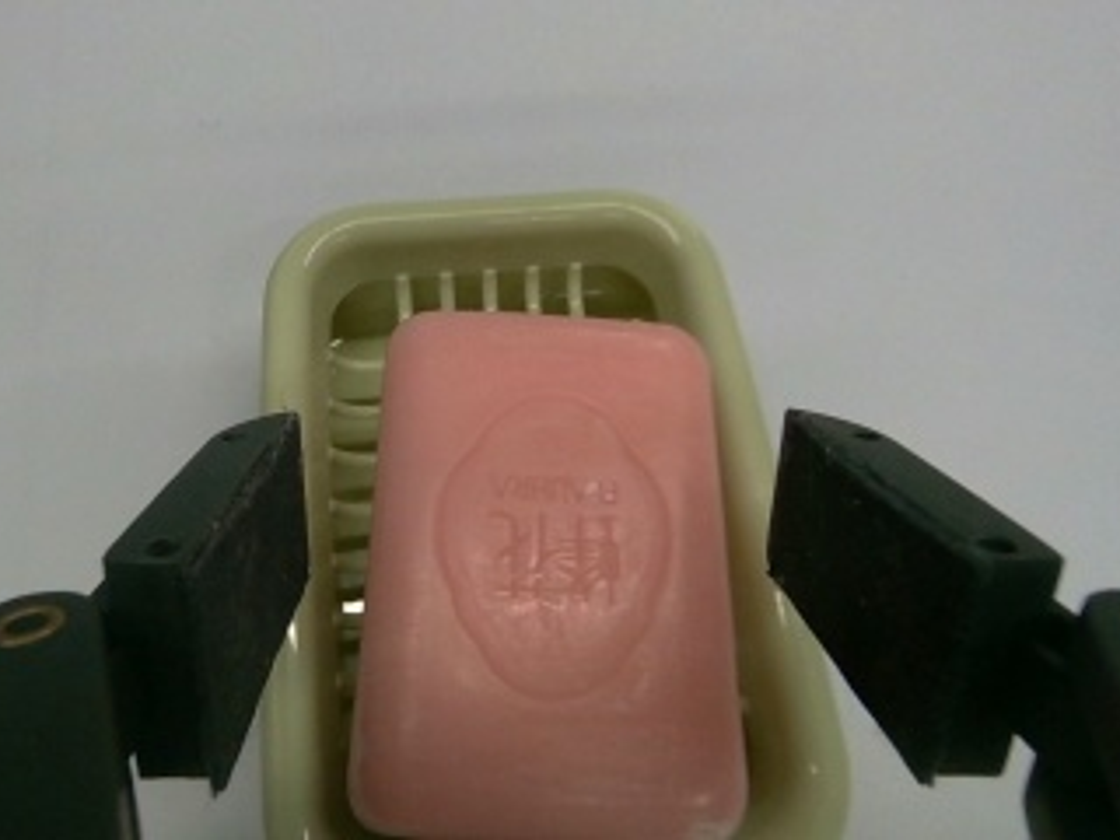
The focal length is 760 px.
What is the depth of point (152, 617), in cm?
6.7
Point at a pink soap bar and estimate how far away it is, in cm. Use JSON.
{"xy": [547, 712], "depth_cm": 9.9}
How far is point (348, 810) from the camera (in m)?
0.11
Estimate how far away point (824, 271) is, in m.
0.18
